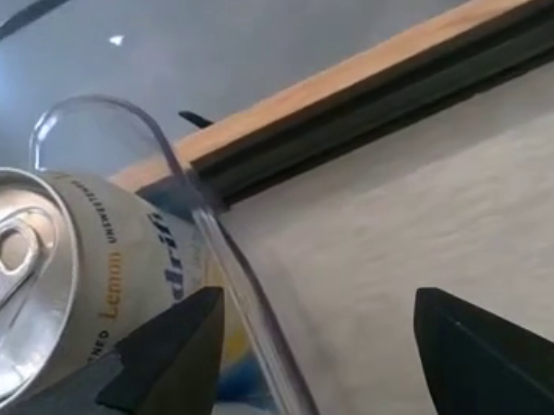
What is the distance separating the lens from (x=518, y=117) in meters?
0.179

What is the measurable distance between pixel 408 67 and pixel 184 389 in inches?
6.07

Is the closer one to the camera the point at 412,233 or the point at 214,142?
the point at 412,233

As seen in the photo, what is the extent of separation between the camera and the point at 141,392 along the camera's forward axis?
6.2 cm

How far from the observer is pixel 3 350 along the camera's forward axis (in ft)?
0.409

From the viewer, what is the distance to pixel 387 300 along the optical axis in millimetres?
181

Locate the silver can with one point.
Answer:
(13, 290)

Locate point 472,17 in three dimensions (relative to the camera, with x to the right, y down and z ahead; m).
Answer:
(0.071, -0.068, 0.184)

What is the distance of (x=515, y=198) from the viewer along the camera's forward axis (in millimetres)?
173

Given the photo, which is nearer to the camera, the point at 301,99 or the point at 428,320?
the point at 428,320

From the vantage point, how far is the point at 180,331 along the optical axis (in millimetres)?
82

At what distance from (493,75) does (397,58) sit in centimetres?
3.6

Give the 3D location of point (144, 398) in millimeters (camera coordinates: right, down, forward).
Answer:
(-16, 23, 61)

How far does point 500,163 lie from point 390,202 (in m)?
0.040

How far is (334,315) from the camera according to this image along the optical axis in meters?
0.186

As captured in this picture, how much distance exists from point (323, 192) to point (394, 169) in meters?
0.028

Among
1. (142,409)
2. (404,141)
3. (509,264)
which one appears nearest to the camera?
(142,409)

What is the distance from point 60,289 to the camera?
12.6 centimetres
